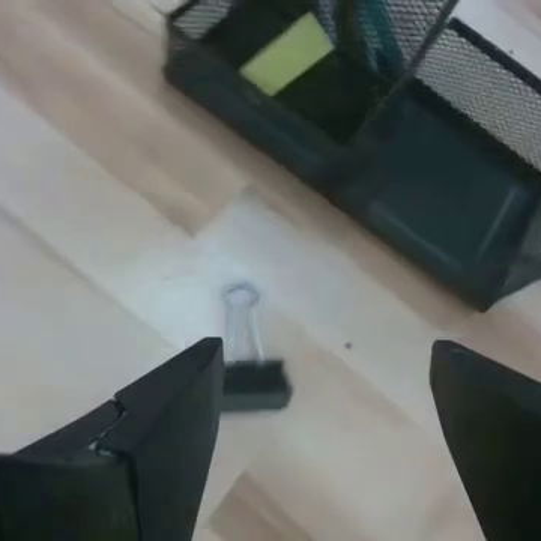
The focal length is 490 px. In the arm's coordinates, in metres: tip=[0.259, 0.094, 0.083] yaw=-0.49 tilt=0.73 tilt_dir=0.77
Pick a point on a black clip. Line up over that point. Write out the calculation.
Black clip: pixel (253, 380)
Going straight down, the gripper lands at: (246, 392)
Offset right in the picture: about 0.003 m
Offset up in the picture: about 0.005 m
Picture right, in the arm's axes = (cos(yaw), sin(yaw)) = (cos(-0.49), sin(-0.49)) = (0.882, -0.471)
Picture up, in the arm's axes = (-sin(yaw), cos(yaw)) = (0.471, 0.882)
Move = offset right * picture right + offset up * picture up = 0.003 * (0.882, -0.471) + 0.005 * (0.471, 0.882) = (0.005, 0.003) m
New position = tip + move = (0.259, 0.094) + (0.005, 0.003) = (0.264, 0.097) m
Distance to move = sqrt(0.005^2 + 0.003^2) = 0.006 m
Already lined up (within 0.02 m)? 0.006 < 0.02, so yes
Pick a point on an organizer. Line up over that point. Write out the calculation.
Organizer: pixel (401, 128)
Going straight down, the gripper lands at: (246, 392)
Offset right in the picture: about 0.088 m
Offset up in the picture: about 0.151 m
Picture right, in the arm's axes = (cos(yaw), sin(yaw)) = (cos(-0.49), sin(-0.49)) = (0.882, -0.471)
Picture up, in the arm's axes = (-sin(yaw), cos(yaw)) = (0.471, 0.882)
Move = offset right * picture right + offset up * picture up = 0.088 * (0.882, -0.471) + 0.151 * (0.471, 0.882) = (0.149, 0.092) m
New position = tip + move = (0.259, 0.094) + (0.149, 0.092) = (0.408, 0.186) m
Distance to move = sqrt(0.149^2 + 0.092^2) = 0.175 m
Already lined up (within 0.02 m)? 0.175 >= 0.02, so no
